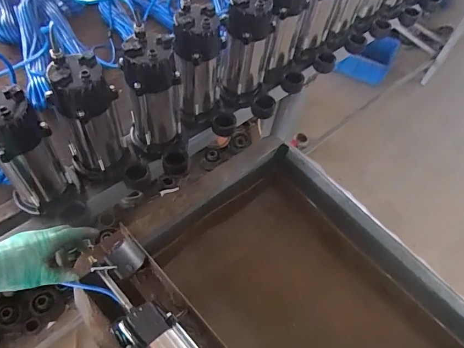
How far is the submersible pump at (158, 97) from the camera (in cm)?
68.5
